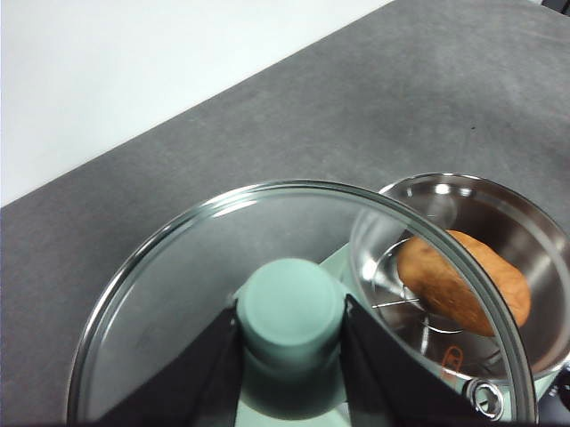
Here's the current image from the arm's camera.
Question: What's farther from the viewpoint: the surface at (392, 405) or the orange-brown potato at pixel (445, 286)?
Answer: Looks like the orange-brown potato at pixel (445, 286).

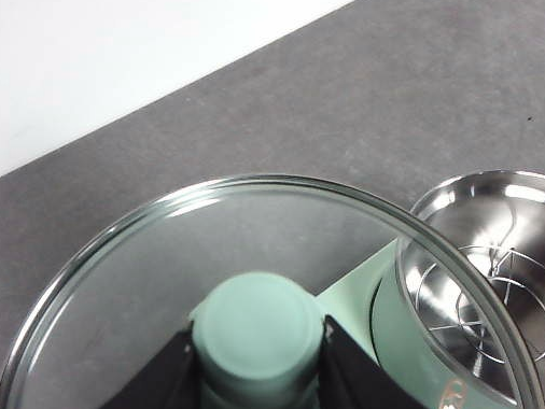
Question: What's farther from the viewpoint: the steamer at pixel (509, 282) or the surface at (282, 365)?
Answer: Looks like the steamer at pixel (509, 282).

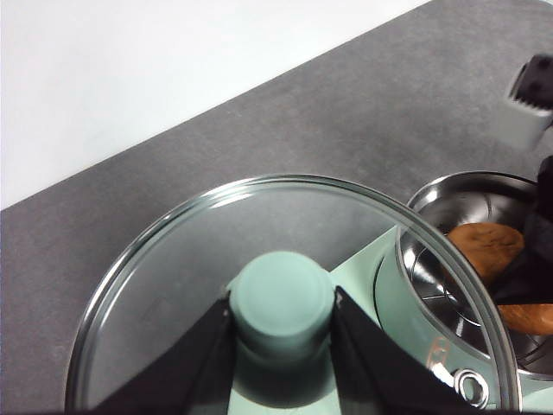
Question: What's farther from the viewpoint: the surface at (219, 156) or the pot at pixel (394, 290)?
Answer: Looks like the surface at (219, 156).

